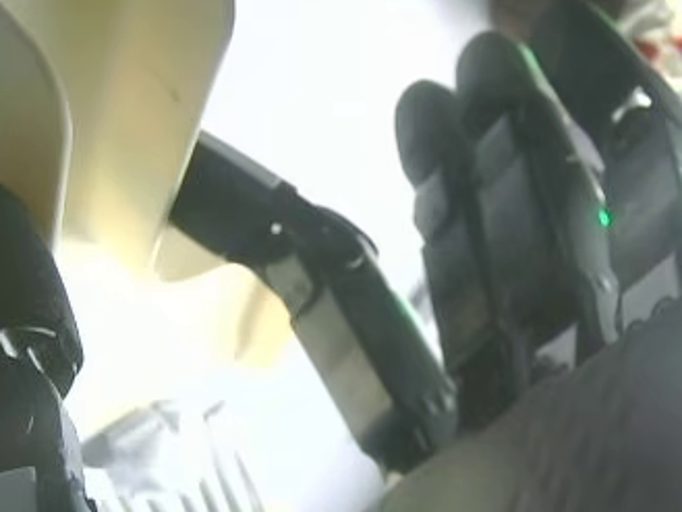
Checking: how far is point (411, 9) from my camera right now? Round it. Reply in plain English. Point (411, 9) sits about 22 cm away.
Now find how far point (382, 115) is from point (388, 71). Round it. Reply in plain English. About 2 cm.
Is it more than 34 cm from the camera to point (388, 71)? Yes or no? No.
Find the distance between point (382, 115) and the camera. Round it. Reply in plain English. 24 cm from the camera.
